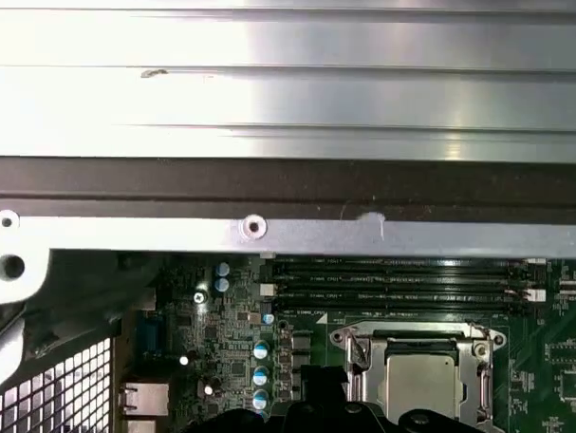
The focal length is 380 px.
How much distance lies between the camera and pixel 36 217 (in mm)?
75

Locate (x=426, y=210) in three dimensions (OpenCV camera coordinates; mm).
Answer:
(27, -1, 73)

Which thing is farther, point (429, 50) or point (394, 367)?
point (429, 50)

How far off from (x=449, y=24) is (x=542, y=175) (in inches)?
8.41

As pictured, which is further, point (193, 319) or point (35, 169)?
point (193, 319)

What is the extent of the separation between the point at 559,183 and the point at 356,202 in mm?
39

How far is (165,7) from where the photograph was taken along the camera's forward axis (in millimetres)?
245

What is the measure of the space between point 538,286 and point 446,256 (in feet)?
0.564

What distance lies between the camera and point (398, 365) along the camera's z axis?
20.9cm

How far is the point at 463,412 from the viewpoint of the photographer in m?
0.207

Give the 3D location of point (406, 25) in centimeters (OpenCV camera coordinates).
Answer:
(7.7, -12.4, 24.3)

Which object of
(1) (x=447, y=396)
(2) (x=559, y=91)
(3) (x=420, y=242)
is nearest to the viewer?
(3) (x=420, y=242)

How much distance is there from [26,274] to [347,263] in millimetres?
169

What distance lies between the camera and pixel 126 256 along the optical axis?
5.46 inches

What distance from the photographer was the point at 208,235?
0.243ft

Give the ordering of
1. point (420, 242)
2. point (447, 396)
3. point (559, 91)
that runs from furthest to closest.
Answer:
point (559, 91)
point (447, 396)
point (420, 242)

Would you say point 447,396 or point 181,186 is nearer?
point 181,186

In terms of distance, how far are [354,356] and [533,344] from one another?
0.350 ft

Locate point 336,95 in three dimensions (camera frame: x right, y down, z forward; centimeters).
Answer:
(3.1, -7.8, 24.3)

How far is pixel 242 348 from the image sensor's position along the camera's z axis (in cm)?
21.9

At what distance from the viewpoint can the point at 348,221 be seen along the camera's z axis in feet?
0.240

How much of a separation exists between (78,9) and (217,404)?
0.266m

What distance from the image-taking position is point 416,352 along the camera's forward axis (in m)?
0.210
